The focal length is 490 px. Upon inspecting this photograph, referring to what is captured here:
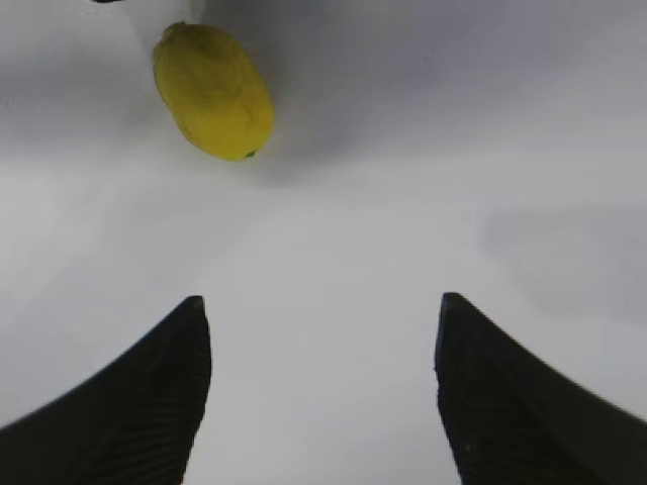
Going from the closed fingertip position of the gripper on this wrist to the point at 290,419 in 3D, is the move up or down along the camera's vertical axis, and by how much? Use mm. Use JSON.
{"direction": "down", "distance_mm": 89}

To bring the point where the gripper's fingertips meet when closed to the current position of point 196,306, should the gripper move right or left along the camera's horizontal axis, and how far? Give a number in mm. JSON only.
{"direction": "left", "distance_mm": 27}

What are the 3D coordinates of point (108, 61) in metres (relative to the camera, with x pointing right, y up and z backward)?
(-0.115, 0.086, -0.264)

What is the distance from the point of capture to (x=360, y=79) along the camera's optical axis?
273mm

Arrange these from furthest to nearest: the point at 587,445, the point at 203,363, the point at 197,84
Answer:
the point at 197,84 → the point at 203,363 → the point at 587,445

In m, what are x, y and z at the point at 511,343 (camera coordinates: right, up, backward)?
(0.035, -0.022, -0.094)

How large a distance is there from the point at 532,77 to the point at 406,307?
0.483 feet

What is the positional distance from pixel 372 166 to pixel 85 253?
0.17 metres

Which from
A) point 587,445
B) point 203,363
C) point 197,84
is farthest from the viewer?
point 197,84

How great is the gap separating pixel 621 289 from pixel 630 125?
0.10 metres

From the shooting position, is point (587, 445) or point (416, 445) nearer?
point (587, 445)

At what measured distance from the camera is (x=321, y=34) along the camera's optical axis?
10.60 inches

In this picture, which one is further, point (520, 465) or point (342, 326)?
point (342, 326)

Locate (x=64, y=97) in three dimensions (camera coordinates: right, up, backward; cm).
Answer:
(-13.8, 6.7, -26.5)

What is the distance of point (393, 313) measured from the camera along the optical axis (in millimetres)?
288

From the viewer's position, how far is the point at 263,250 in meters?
0.28

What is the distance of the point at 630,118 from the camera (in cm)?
28.5

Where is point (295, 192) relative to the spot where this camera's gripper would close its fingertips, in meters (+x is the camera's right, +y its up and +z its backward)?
(-0.016, 0.043, -0.157)

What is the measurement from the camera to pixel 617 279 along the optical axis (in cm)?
29.3

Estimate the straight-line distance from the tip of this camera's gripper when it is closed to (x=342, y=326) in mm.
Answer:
170

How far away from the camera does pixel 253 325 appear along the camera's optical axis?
28.5 cm

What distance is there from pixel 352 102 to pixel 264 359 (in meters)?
0.15

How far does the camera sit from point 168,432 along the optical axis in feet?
0.30

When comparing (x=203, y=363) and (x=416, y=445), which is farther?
(x=416, y=445)

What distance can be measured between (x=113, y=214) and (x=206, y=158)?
60 millimetres

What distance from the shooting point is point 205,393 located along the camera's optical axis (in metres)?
0.12

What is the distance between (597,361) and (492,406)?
255 millimetres
